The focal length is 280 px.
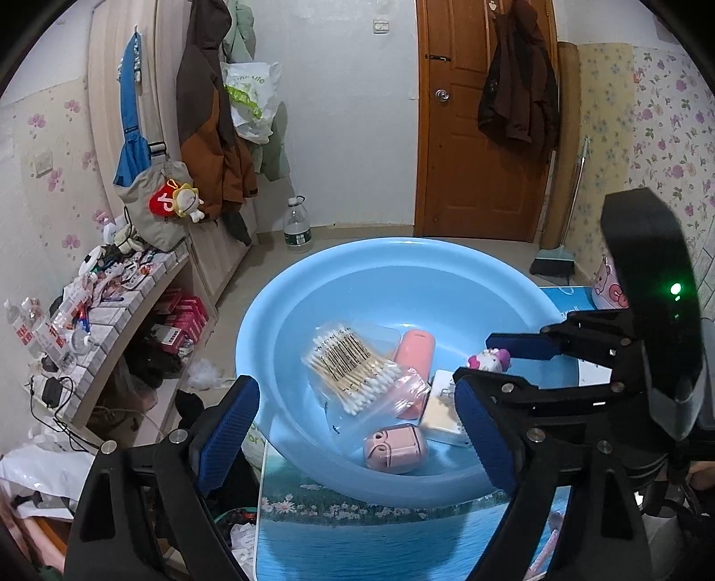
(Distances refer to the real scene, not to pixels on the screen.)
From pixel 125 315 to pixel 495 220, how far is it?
1.921 m

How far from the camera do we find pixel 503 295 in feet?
0.777

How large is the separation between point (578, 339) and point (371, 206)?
1559 millimetres

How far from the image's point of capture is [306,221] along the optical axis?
5.107ft

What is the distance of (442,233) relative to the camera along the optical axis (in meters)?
1.647

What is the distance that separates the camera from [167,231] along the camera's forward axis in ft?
2.430

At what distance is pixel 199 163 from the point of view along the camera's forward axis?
734mm

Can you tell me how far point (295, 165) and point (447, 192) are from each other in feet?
2.963

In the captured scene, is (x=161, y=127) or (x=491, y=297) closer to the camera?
(x=491, y=297)

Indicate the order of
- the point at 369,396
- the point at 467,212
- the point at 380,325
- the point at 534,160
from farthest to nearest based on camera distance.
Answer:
1. the point at 467,212
2. the point at 534,160
3. the point at 380,325
4. the point at 369,396

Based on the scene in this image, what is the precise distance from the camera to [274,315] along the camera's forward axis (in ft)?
0.718

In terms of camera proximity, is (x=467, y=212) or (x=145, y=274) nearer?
(x=145, y=274)

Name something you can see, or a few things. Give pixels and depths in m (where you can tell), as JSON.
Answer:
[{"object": "door", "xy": [469, 134], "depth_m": 1.236}, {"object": "water bottle", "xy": [297, 226]}, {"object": "pink case", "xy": [416, 353], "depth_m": 0.245}, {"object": "white pack", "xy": [440, 411], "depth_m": 0.191}, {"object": "cluttered low shelf", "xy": [138, 290], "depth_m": 0.625}, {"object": "light blue basin", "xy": [277, 322], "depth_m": 0.220}]

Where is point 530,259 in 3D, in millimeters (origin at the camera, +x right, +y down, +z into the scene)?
(1095, -266, 1465)

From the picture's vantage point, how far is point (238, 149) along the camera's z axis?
83.4 centimetres

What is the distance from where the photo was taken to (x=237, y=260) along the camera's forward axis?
1358 mm

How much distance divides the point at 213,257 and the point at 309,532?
46.16 inches

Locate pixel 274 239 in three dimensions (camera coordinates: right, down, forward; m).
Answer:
(-0.523, -0.395, 1.669)
